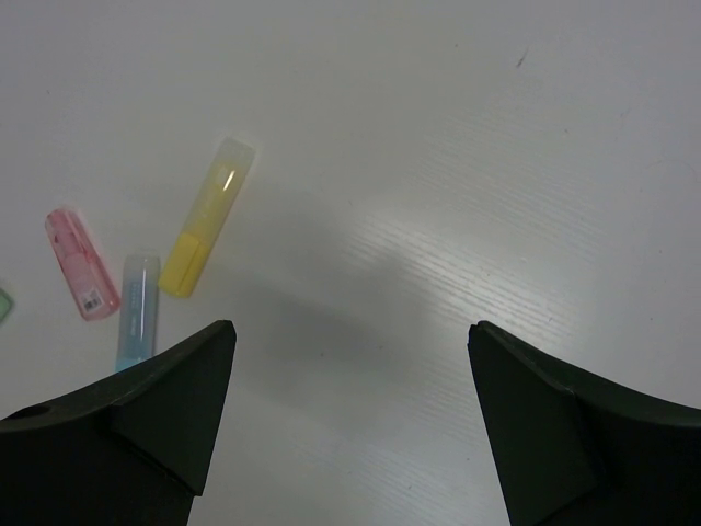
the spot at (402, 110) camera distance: 12 in
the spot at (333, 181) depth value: 12 in
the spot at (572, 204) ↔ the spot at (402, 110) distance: 5 in
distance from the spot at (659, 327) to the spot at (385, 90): 10 in
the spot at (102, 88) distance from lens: 12 in
